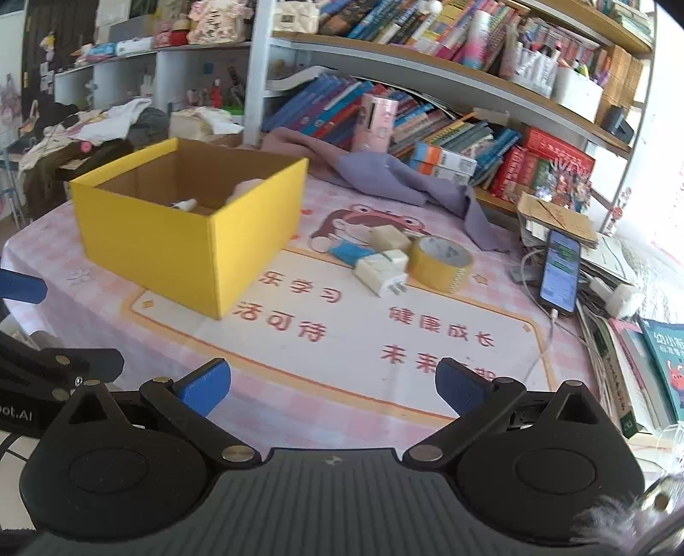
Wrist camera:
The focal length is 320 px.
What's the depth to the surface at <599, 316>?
381 millimetres
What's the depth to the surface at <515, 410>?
74 millimetres
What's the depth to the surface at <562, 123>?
583 millimetres
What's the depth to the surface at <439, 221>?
614 millimetres
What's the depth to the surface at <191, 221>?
251 millimetres
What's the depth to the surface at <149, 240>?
282 millimetres
